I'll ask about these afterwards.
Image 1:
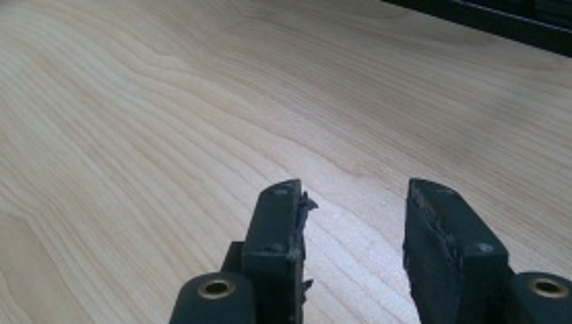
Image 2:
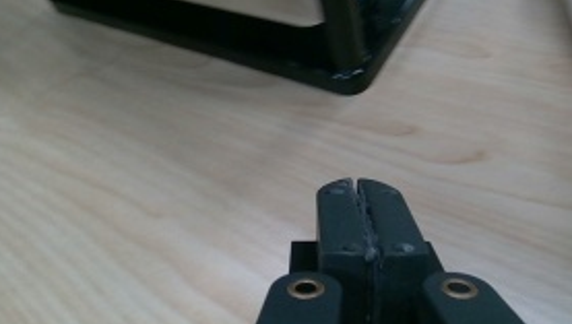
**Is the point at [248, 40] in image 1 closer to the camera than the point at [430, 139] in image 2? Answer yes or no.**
No

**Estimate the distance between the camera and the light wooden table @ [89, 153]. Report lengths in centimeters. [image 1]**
25 cm

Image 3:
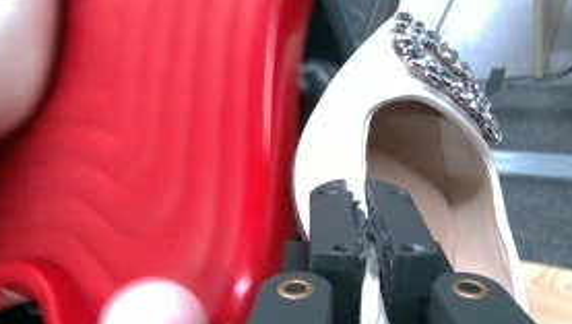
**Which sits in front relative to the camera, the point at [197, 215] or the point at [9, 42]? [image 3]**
The point at [197, 215]

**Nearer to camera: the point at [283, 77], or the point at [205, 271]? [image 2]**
The point at [205, 271]

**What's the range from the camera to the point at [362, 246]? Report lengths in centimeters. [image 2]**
8 cm

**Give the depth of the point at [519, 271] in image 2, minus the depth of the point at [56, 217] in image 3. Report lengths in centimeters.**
-8 cm

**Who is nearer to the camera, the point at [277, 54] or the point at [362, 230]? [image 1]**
The point at [362, 230]

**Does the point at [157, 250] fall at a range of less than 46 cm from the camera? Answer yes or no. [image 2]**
Yes

